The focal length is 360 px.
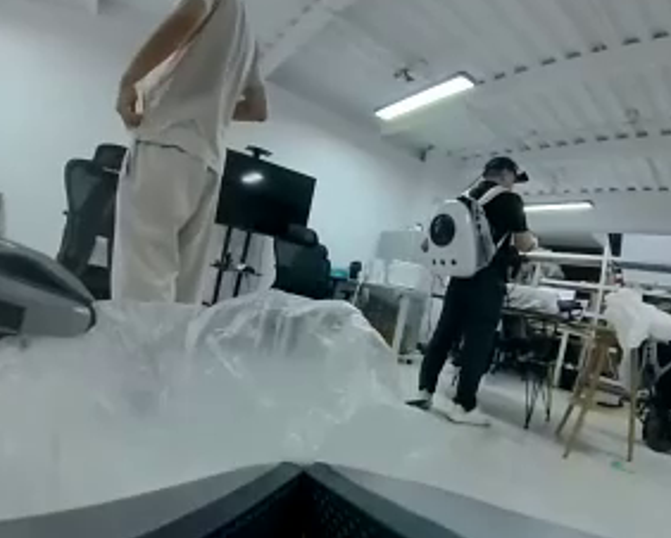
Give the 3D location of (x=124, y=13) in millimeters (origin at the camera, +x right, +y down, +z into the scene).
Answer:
(-1997, -2543, 2787)

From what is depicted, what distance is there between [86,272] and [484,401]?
9.255ft

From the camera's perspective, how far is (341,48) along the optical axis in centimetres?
319.2

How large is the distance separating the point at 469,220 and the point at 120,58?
3374 millimetres

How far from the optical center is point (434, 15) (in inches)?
100.71

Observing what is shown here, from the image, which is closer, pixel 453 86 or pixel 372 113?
pixel 453 86

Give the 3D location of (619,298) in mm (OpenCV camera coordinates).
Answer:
(1424, 126, 1543)

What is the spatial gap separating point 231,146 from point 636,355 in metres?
3.68

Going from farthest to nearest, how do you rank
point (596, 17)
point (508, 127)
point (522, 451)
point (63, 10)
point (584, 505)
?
point (508, 127) > point (63, 10) > point (596, 17) > point (522, 451) > point (584, 505)

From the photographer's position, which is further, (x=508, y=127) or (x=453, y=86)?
(x=508, y=127)

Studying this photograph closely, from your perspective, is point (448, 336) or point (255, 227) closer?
point (448, 336)

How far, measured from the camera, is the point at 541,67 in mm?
2781

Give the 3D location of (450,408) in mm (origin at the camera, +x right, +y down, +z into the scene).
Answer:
(718, 846, 2060)

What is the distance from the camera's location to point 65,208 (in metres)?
2.65

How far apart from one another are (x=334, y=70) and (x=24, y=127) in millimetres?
3020

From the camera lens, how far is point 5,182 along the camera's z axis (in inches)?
92.88

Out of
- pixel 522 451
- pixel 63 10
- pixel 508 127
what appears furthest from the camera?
pixel 508 127

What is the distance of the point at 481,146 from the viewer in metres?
4.44

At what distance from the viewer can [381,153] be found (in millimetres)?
4509

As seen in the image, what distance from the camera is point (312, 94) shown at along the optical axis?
3.94m

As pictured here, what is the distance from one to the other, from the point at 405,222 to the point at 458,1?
2778 millimetres

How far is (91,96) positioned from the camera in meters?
2.71

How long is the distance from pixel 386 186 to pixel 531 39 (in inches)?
94.68
